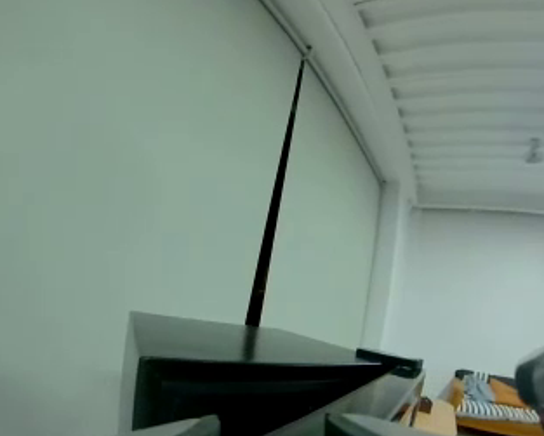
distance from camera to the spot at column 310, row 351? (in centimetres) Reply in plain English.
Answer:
The estimated depth of the spot at column 310, row 351 from the camera is 35.0 cm.
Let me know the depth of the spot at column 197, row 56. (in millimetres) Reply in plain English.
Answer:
Looking through the camera, the spot at column 197, row 56 is about 952 mm away.
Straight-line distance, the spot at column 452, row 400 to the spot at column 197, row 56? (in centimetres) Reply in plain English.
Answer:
Straight-line distance, the spot at column 452, row 400 to the spot at column 197, row 56: 355.0 cm.
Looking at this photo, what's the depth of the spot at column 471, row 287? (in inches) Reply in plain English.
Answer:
The estimated depth of the spot at column 471, row 287 from the camera is 112.9 in.
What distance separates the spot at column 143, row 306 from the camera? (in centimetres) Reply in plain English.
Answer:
The z-distance from the camera to the spot at column 143, row 306 is 71.8 cm.
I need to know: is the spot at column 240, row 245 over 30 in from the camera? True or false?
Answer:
True.
